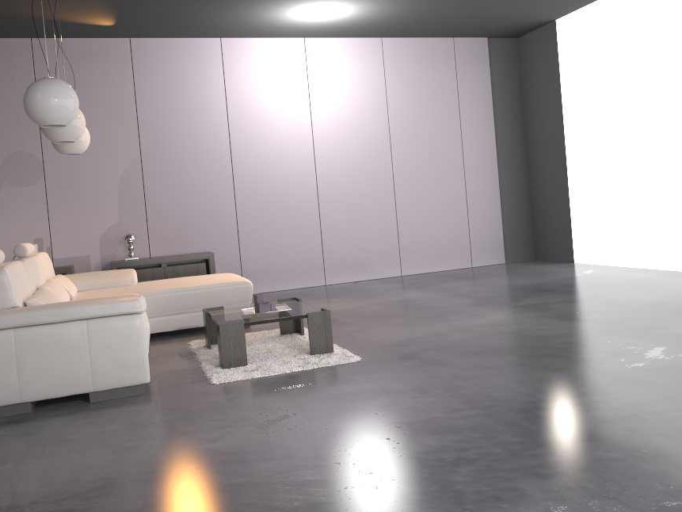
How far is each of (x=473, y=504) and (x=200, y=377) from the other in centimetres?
239

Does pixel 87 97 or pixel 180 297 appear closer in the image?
pixel 180 297

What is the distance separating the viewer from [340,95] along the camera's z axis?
27.9 ft

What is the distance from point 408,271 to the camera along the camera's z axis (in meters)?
8.88

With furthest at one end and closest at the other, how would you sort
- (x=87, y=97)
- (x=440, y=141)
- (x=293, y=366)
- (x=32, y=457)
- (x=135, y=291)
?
(x=440, y=141), (x=87, y=97), (x=135, y=291), (x=293, y=366), (x=32, y=457)

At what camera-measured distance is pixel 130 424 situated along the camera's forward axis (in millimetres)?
3350

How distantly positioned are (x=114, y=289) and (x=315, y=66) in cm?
395

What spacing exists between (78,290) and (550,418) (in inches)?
175

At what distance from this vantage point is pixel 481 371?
372 cm

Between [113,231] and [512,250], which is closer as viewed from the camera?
[113,231]

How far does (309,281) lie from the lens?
850 centimetres

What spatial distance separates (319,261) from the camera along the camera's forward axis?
28.0ft

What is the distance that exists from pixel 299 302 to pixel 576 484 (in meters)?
3.09

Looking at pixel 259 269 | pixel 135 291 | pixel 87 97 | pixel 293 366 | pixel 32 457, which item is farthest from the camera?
pixel 259 269

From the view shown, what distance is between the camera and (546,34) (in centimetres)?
862

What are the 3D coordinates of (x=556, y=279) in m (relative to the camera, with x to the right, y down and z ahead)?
(2.23, 0.24, 7.20)

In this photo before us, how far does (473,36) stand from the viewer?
8.94 m

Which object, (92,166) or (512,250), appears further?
(512,250)

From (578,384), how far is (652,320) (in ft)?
5.43

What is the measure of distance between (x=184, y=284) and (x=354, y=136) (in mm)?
3611

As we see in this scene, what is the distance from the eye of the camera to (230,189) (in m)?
8.18

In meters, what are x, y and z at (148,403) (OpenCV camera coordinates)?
(-1.00, 0.76, 3.71)

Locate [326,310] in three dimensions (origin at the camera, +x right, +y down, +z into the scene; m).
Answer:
(-0.09, 0.34, 4.49)
